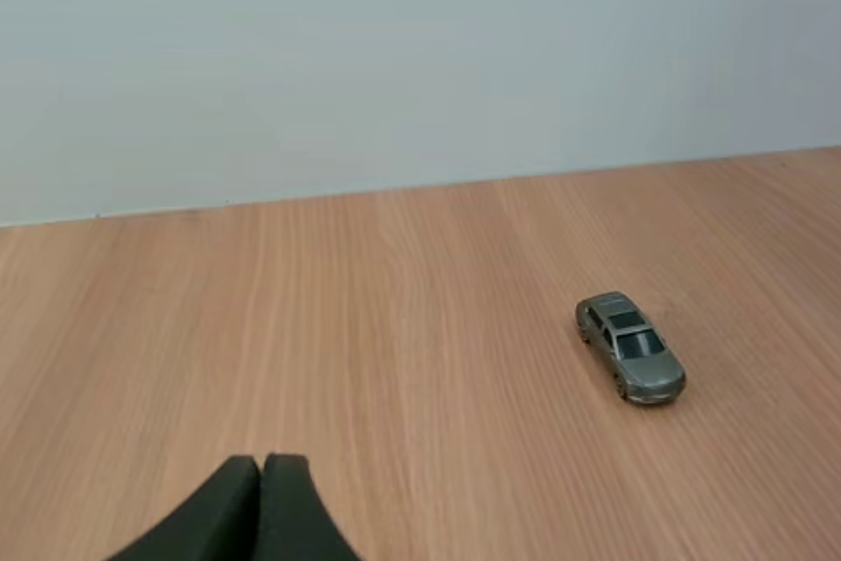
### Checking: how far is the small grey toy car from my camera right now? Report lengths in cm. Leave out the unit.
28.7

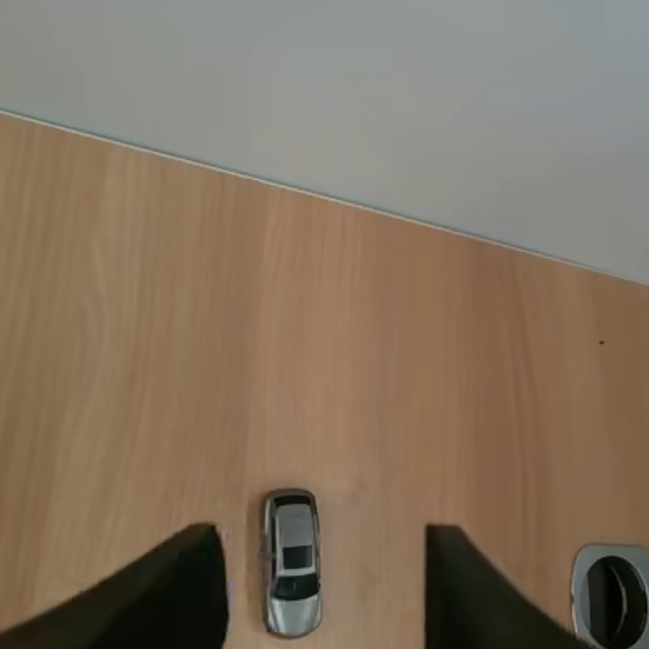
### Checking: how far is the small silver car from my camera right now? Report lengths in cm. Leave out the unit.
29.6

